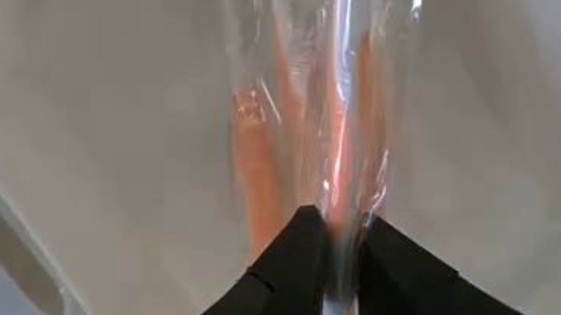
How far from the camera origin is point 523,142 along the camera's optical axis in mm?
167

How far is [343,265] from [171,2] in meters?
0.11

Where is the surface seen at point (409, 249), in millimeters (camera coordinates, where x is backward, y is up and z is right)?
(-84, -16, 22)

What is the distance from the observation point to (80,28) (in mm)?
159

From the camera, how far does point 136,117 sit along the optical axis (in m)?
0.16

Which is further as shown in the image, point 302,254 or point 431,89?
point 431,89

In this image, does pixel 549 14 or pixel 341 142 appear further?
pixel 549 14

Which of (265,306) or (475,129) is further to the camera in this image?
(475,129)

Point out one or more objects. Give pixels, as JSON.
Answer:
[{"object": "orange wrapped toothbrush", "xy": [335, 94]}]

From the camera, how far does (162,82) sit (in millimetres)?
164

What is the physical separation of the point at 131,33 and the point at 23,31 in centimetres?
3.4

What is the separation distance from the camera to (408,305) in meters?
0.07

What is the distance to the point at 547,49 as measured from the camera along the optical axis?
166 mm

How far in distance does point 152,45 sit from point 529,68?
4.98 inches

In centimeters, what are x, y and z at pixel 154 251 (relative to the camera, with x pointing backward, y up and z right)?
(-17.0, -3.2, -4.3)

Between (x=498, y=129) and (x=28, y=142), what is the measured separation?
0.517 ft

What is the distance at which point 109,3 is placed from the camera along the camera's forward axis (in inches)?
6.26

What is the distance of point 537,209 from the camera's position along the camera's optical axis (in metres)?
0.17
